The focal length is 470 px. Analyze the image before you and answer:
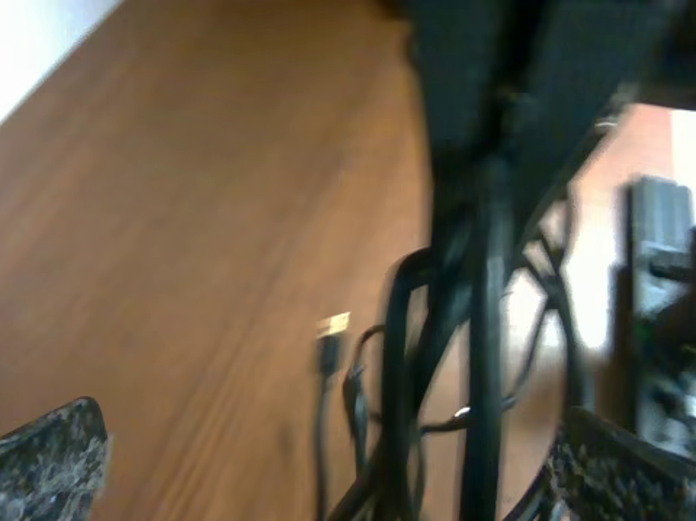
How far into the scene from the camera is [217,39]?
2.175 feet

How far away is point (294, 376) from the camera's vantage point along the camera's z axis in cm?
41.7

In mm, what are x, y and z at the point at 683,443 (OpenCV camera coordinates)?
(260, 142, 365)

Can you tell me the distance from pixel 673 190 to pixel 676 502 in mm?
550

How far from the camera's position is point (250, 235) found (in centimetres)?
49.3

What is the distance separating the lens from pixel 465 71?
0.10m

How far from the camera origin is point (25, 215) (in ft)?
1.65

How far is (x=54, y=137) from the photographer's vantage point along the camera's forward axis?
1.844ft

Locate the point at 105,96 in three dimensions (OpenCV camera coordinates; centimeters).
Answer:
(-31.4, -21.2, 60.0)

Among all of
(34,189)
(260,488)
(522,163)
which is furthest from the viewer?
(34,189)

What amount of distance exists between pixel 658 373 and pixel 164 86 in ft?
2.08

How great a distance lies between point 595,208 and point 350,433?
362 millimetres

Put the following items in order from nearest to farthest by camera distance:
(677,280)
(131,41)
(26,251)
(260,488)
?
(260,488) → (677,280) → (26,251) → (131,41)

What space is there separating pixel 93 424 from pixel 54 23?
0.71 m

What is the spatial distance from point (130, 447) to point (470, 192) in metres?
0.39

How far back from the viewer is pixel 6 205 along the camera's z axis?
0.51m

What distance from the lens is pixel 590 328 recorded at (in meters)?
0.45

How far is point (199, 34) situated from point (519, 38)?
68.5 centimetres

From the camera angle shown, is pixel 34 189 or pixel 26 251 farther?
pixel 34 189

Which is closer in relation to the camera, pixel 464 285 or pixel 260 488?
pixel 464 285

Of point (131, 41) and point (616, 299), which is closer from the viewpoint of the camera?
point (616, 299)

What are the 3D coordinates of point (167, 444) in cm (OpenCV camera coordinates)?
(-14.9, 15.3, 38.5)

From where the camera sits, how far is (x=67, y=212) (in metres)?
0.50
